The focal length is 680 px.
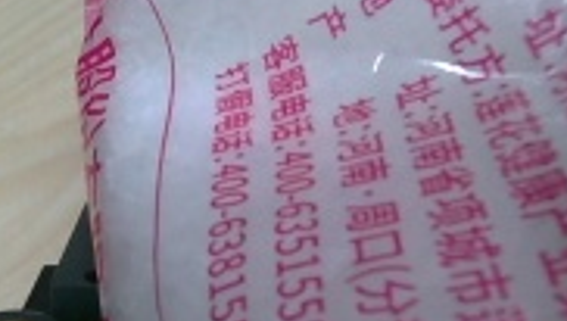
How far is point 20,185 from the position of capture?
188mm

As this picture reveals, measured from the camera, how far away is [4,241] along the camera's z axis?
176 millimetres

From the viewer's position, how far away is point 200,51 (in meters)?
0.097

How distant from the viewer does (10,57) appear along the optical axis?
0.719 feet
